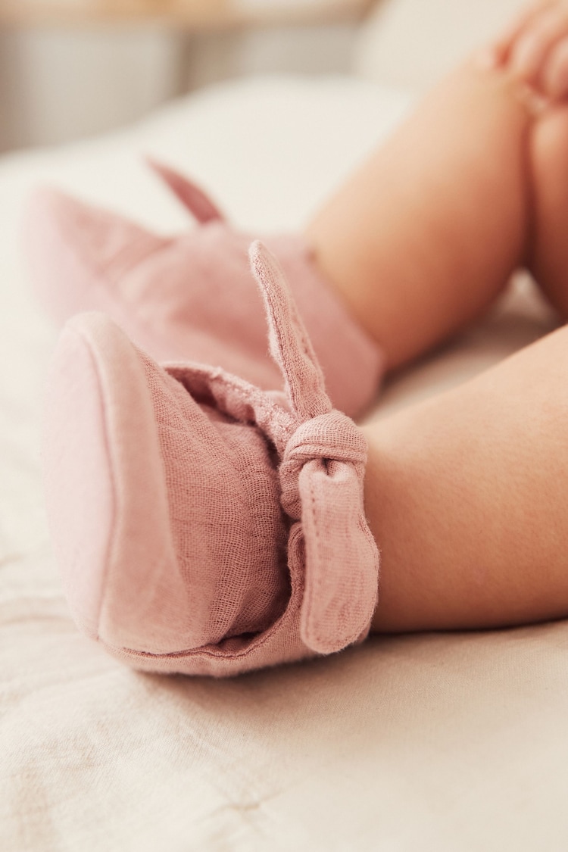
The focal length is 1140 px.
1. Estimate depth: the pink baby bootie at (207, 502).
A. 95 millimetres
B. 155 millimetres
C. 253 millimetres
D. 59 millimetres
C
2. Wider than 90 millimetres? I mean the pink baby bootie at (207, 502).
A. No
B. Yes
A
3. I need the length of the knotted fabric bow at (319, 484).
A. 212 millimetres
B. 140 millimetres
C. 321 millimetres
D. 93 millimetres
D
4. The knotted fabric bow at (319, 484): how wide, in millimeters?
18 millimetres.
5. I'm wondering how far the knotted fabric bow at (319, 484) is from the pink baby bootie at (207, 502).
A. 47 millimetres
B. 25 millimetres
B
